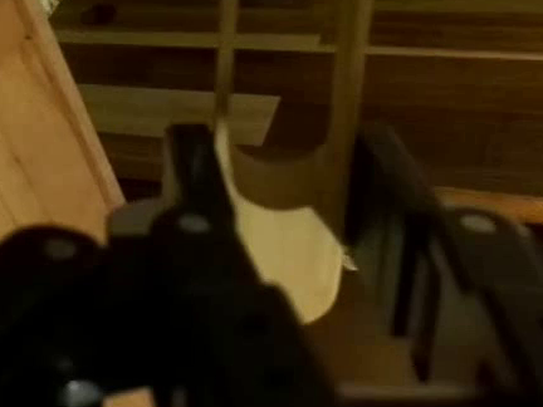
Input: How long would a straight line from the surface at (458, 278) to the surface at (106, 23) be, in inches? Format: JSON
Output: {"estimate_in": 25.7}
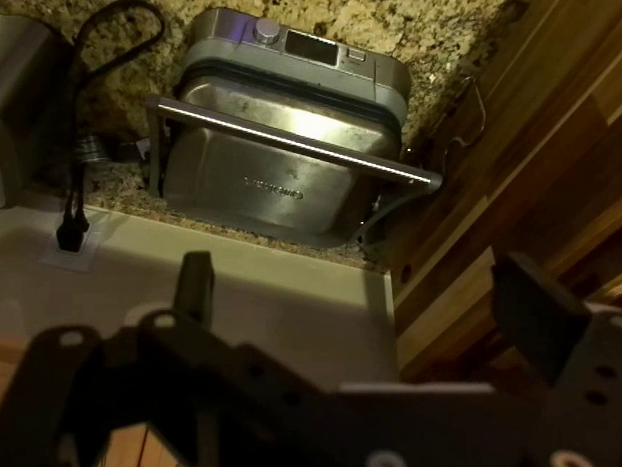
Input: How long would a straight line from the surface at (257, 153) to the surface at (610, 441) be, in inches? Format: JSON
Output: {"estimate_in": 22.8}
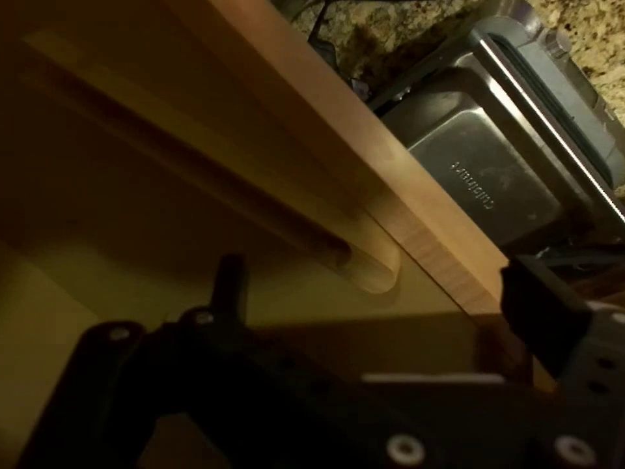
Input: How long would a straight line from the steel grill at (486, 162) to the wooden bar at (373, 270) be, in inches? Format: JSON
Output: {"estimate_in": 15.9}
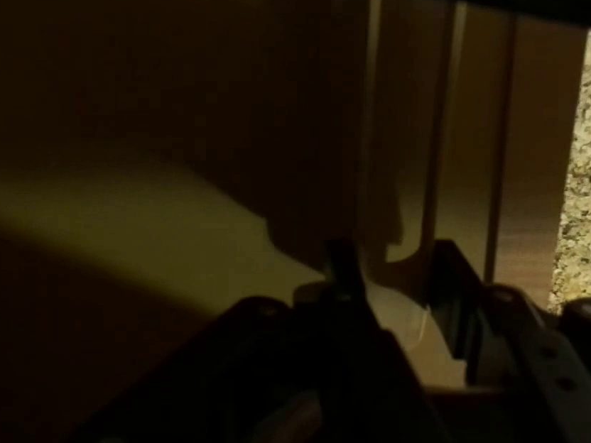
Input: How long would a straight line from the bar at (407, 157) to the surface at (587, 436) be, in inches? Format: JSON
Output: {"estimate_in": 4.3}
